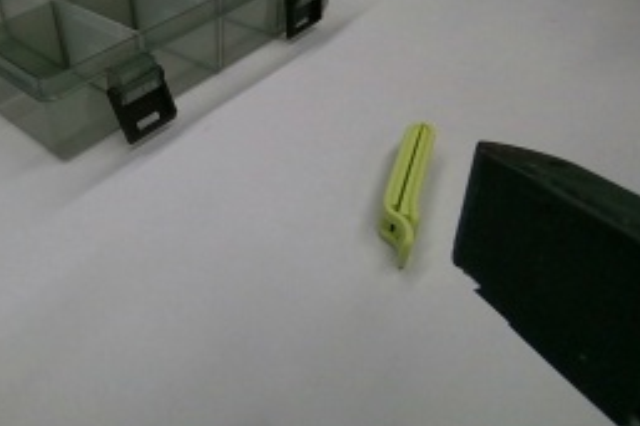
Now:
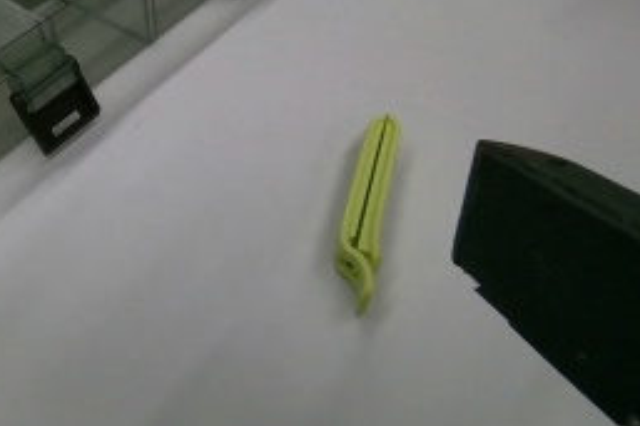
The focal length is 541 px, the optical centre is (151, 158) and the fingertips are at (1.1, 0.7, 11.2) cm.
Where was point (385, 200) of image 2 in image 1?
[422, 183]
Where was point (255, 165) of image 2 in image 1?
[308, 160]
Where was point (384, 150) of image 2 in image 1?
[421, 147]
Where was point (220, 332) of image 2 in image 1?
[279, 277]
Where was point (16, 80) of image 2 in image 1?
[114, 76]
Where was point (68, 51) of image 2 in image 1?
[156, 60]
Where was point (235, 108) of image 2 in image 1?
[290, 121]
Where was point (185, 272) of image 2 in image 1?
[249, 234]
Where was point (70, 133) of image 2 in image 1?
[151, 129]
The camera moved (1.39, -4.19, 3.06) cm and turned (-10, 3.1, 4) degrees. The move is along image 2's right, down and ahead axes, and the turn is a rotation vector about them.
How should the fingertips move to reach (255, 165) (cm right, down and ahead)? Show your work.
Match in image 1: (308, 160)
Lens distortion: small
With the camera's turn undone = (308, 160) rotated by (10, -3.1, -4) degrees = (275, 55)
Shift in y = 55 - 165 = -110 px
Pixels from centre = 55 - 158 = -103 px
Depth = (focal length * move down - pixels from centre * move ahead) / shift = (541 * (-4.19) - (-103) * 3.06) / (-110) = (-2266.79 - (-315.18)) / (-110) = -1951.61 / (-110) = 17.7 cm
Right of the camera = (x - centre x) * depth / focal length = (255 - 151) * 17.7 / 541 = 3.4 cm
Down from the camera = (y - centre y) * depth / focal length = (165 - 158) * 17.7 / 541 = 0.2 cm
From the fingertips = (right, down, depth) - fingertips = (3.4, 0.2, 17.7) - (1.1, 0.7, 11.2) = (2.3, -0.5, 6.5) cm
Between the fingers? no
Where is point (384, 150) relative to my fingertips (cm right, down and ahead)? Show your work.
Match in image 1: (421, 147)
Lens distortion: small
With the camera's turn undone = (421, 147) rotated by (10, -3.1, -4) degrees = (386, 35)
Shift in y = 35 - 150 = -115 px
Pixels from centre = 35 - 158 = -123 px
Depth = (focal length * move down - pixels from centre * move ahead) / shift = (541 * (-4.19) - (-123) * 3.06) / (-115) = (-2266.79 - (-376.38)) / (-115) = -1890.41 / (-115) = 16.4 cm
Right of the camera = (x - centre x) * depth / focal length = (384 - 151) * 16.4 / 541 = 7.1 cm
Down from the camera = (y - centre y) * depth / focal length = (150 - 158) * 16.4 / 541 = -0.2 cm
From the fingertips = (right, down, depth) - fingertips = (7.1, -0.2, 16.4) - (1.1, 0.7, 11.2) = (6.0, -0.9, 5.2) cm
Between the fingers? no
